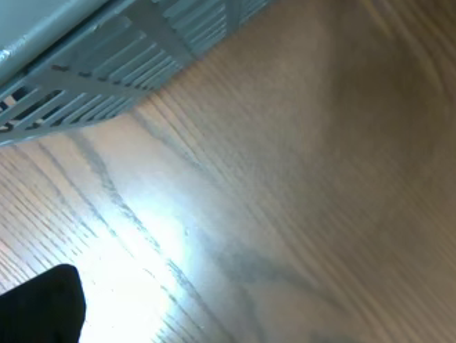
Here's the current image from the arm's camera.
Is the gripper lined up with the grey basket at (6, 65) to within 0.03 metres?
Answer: No
